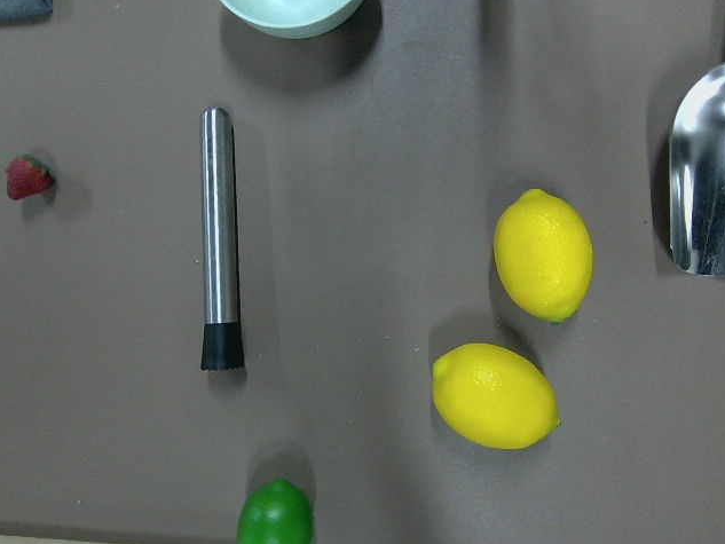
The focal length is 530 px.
Determine the distance from the strawberry seen at (28, 178) to the point at (401, 140). Answer in meters. The distance separating the strawberry seen at (28, 178) and the point at (401, 140) is roughly 0.299 m.
Determine the distance from the point at (381, 424) to the point at (662, 244). Answer in meters. The distance separating the point at (381, 424) and the point at (662, 244) is roughly 0.250 m.
Determine the distance from the point at (113, 448) to the point at (664, 243). Answer in meters. The distance separating the point at (113, 448) and the point at (664, 243) is roughly 0.457 m.
Determine the distance from the point at (282, 360) to the point at (142, 37). Answer in meters. The distance separating the point at (282, 360) and the point at (142, 37) is roughly 0.298 m.
I'm checking: the strawberry seen at (28, 178) further than 0.6 m from the camera? No.
distance camera the point at (664, 243)
Answer in meters. Looking through the camera, the point at (664, 243) is about 0.393 m away.
How far does the camera sit from the point at (401, 140)? Answer in meters. The point at (401, 140) appears at a camera distance of 0.419 m.
